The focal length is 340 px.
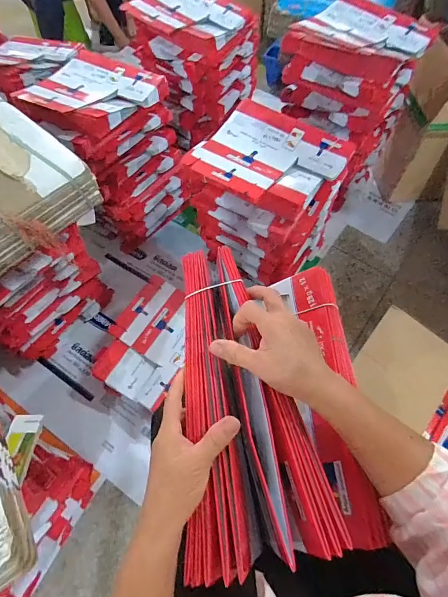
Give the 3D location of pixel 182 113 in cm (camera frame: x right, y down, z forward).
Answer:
(-16.0, -71.8, 132.6)

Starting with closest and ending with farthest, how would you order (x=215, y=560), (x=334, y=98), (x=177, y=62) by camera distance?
(x=215, y=560), (x=334, y=98), (x=177, y=62)

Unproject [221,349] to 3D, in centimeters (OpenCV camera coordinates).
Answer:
(-0.2, 5.4, 36.9)

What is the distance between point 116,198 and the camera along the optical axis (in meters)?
1.101

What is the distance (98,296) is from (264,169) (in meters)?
0.672

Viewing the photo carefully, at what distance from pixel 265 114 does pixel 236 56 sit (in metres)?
0.455

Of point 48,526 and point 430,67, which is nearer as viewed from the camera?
point 48,526

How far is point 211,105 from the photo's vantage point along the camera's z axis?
1.291 metres

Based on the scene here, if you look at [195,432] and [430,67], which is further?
[430,67]

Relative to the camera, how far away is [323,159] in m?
0.885

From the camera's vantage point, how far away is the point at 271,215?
870 mm

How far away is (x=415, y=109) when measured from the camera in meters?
1.219

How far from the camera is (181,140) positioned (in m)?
1.396

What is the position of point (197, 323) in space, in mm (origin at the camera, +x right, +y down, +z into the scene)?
(-32, 30, 412)

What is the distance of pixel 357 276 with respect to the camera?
1261mm

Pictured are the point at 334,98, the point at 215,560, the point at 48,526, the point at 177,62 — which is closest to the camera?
the point at 215,560

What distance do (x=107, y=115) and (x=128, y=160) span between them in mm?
145

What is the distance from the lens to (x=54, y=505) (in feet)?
2.359

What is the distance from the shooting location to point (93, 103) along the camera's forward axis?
961 mm

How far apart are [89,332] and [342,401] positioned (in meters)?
0.969

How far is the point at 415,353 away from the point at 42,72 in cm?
146.2

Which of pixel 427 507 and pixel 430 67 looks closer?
pixel 427 507

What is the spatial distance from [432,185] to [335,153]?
27.21 inches
